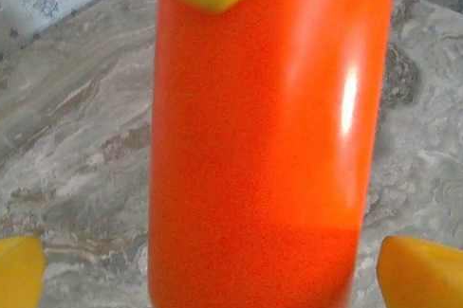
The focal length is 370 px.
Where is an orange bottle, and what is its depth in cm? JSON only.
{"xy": [262, 127], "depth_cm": 6.9}
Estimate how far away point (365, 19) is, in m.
0.068
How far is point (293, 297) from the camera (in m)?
0.076
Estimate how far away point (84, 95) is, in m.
0.419
